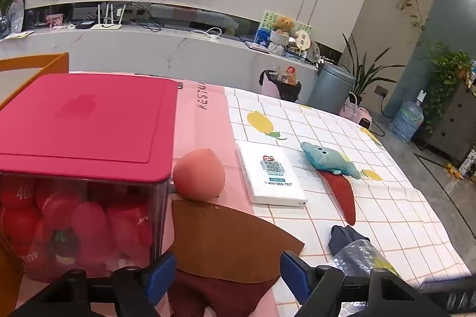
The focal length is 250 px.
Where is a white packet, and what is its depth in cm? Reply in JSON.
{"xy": [270, 172], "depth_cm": 28.9}
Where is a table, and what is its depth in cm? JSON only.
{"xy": [345, 132], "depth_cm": 49.9}
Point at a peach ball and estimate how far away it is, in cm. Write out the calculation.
Location: (198, 174)
Edges: (199, 148), (199, 202)
Size in pixels = 202 - 148 = 54 px
Physical size: about 5.1 cm
Depth = focal length * physical size / size in pixels = 250 * 5.1 / 54 = 23.6 cm
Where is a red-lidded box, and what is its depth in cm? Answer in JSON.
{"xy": [70, 138], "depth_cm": 10.0}
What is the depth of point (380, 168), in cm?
42.5
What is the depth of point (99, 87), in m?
0.14
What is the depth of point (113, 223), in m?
0.12
